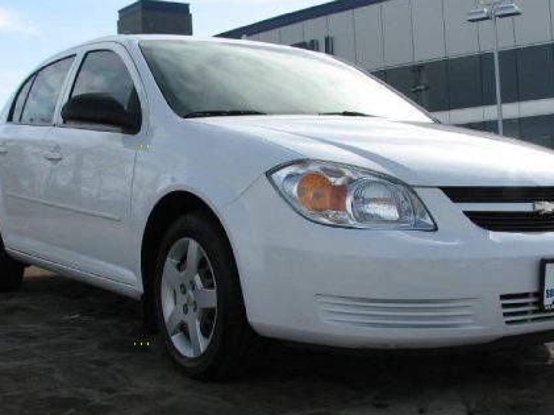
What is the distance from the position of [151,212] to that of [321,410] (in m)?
1.19

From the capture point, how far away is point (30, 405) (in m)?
2.92

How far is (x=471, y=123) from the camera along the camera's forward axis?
3147cm

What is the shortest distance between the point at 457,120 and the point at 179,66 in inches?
1144

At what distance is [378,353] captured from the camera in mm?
2776

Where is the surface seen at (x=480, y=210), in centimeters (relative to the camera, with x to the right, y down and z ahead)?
(74, 1, 283)

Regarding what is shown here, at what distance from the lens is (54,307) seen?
500cm

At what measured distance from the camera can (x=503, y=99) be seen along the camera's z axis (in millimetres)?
30455

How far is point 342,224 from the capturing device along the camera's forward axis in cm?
275

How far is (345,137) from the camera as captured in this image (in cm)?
319

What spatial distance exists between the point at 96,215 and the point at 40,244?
866 millimetres

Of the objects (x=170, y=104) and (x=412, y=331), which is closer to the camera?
(x=412, y=331)

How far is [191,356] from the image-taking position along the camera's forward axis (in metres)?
3.22

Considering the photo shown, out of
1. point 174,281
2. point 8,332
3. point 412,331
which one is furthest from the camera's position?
point 8,332

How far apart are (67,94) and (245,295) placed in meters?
2.28

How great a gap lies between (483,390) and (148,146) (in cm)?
178

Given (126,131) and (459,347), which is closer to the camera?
(459,347)

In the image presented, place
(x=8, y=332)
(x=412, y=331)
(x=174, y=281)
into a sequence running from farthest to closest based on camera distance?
(x=8, y=332) > (x=174, y=281) > (x=412, y=331)

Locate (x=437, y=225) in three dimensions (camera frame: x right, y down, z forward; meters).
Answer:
(0.56, 0.06, 2.74)

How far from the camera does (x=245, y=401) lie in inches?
116

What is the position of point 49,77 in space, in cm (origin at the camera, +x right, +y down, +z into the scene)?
(-147, -84, 509)

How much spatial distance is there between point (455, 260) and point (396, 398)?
632 mm

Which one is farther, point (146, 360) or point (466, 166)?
point (146, 360)
